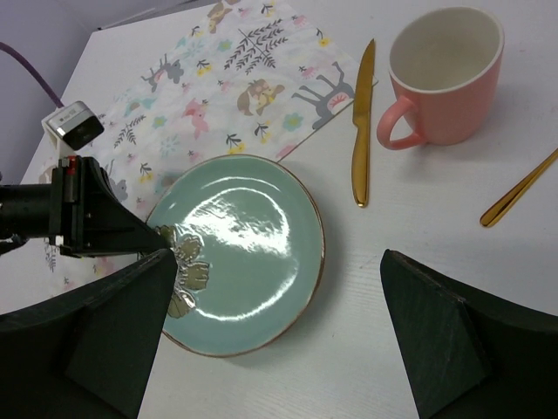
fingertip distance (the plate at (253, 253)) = 8.5 inches
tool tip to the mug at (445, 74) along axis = 8.2 inches
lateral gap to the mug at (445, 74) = 5.9 inches right
